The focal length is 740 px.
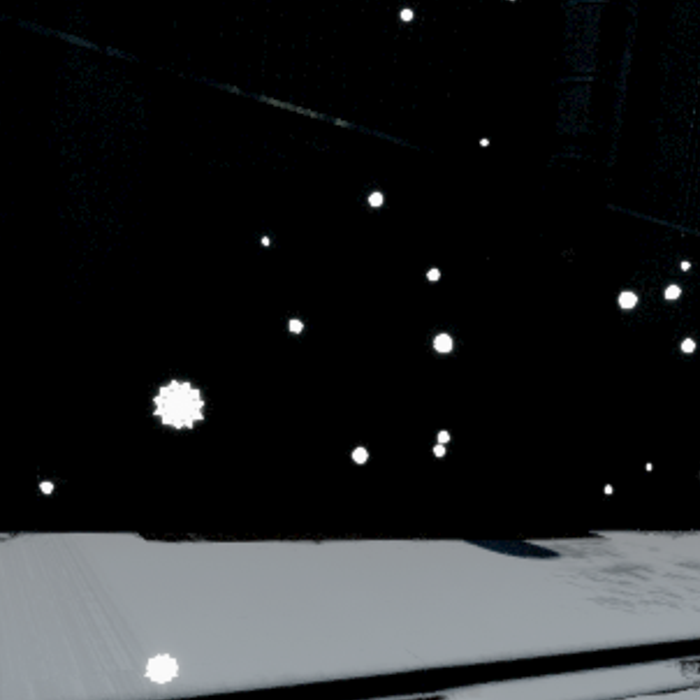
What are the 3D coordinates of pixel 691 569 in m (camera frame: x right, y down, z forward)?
(4.48, 2.87, 9.08)

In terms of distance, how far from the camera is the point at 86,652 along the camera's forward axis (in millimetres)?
4499

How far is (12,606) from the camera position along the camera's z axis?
5.31m

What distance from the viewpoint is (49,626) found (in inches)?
194

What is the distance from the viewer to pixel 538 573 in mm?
7998

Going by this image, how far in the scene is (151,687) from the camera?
3948 mm

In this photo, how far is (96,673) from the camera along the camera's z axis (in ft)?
13.5

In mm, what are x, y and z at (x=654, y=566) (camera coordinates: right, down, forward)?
(3936, 2808, 8992)

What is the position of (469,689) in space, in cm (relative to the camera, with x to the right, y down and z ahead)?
(85, 241, 484)

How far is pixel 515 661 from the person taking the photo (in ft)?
16.7

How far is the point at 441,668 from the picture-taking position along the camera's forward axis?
4806 millimetres

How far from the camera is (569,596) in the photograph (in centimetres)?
702
